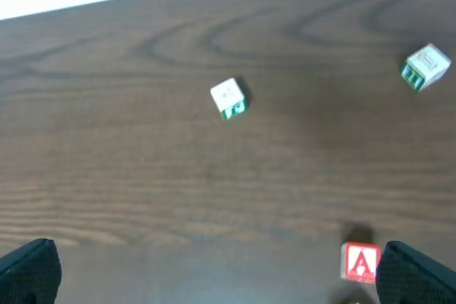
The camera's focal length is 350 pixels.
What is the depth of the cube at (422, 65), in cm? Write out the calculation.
Real size ≈ 3.4 cm
Edges: (412, 55), (436, 79)
Apparent size = √((436 − 412)² + (79 − 55)²) = 34 px
Distance from the camera = focal length × real size / apparent size = 350 × 3.4 / 34 = 35.0 cm
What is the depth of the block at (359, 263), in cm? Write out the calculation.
Real size ≈ 3.1 cm
Edges: (357, 280), (362, 244)
Apparent size = √((362 − 357)² + (280 − 244)²) = 36 px
Distance from the camera = focal length × real size / apparent size = 350 × 3.1 / 36 = 30.1 cm
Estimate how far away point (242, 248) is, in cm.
35.8
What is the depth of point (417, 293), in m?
0.077
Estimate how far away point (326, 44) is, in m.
0.417
